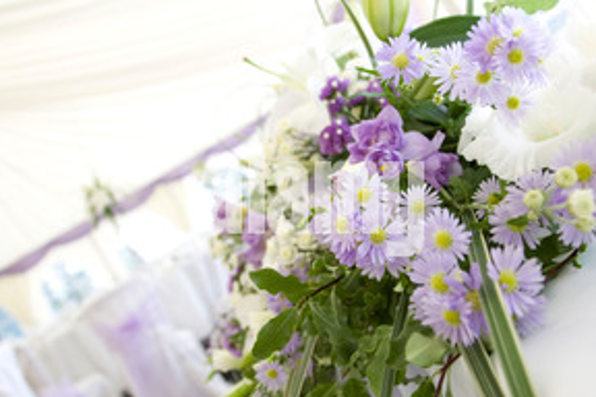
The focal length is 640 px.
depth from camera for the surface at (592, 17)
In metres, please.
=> 0.434
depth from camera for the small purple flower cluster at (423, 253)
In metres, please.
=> 0.452
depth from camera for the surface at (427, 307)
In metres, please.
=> 0.436
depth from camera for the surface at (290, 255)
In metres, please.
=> 0.632
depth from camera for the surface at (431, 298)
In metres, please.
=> 0.431
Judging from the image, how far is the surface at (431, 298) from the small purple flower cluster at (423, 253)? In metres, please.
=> 0.036
